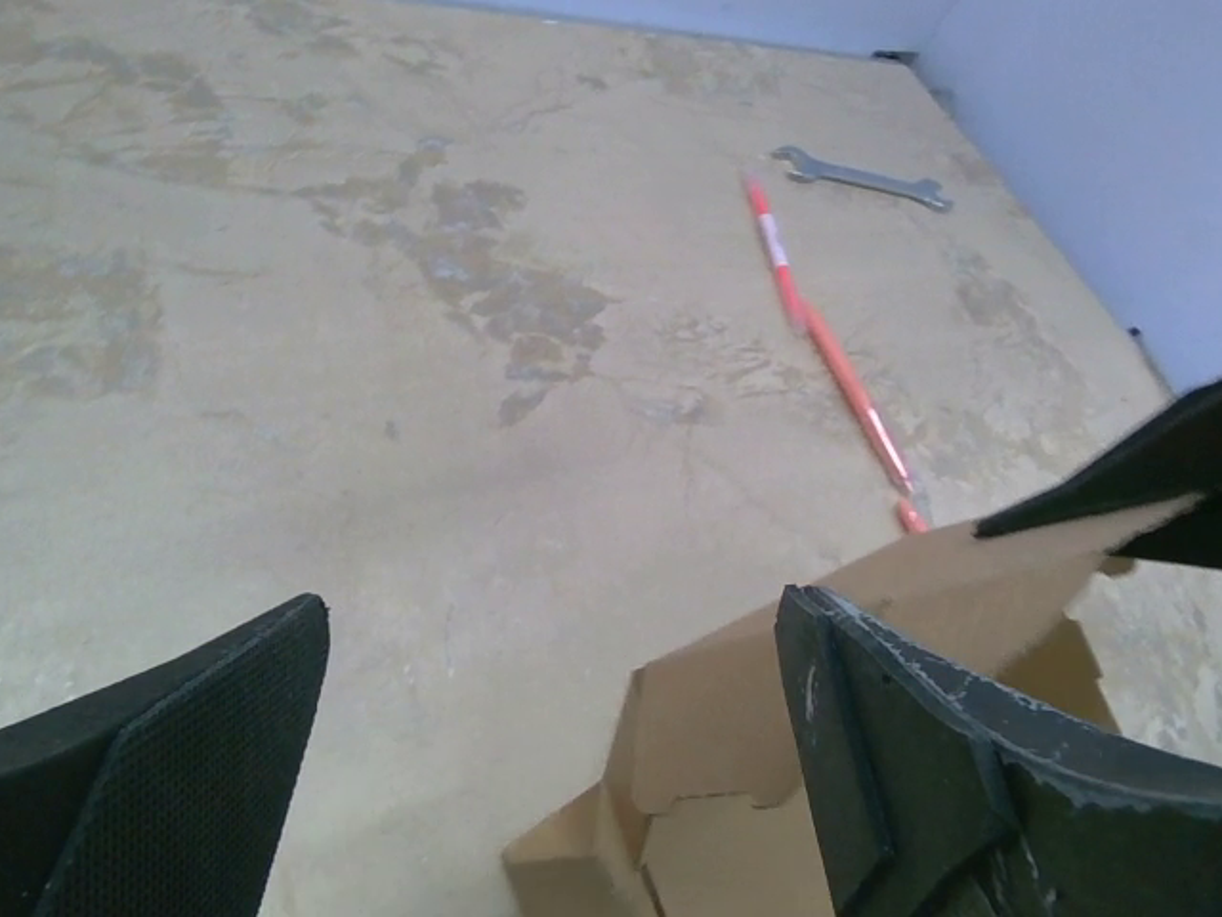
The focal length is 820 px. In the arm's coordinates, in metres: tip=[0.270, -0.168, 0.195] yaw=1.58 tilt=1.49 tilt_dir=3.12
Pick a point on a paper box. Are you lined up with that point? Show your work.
Paper box: pixel (705, 864)
Spot straight below the gripper: (400, 830)
Gap right in the picture: about 0.116 m
Gap up in the picture: about -0.004 m
Picture right, in the arm's axes = (cos(yaw), sin(yaw)) = (cos(1.58), sin(1.58)) = (-0.009, 1.000)
Picture up, in the arm's axes = (-sin(yaw), cos(yaw)) = (-1.000, -0.009)
Move = gap right * picture right + gap up * picture up = 0.116 * (-0.009, 1.000) + (-0.004) * (-1.000, -0.009) = (0.003, 0.116) m
Target = tip + move = (0.270, -0.168) + (0.003, 0.116) = (0.273, -0.052) m
Length of the move = sqrt(0.003^2 + 0.116^2) = 0.116 m
Lined up (within 0.02 m)? 0.116 >= 0.02, so no
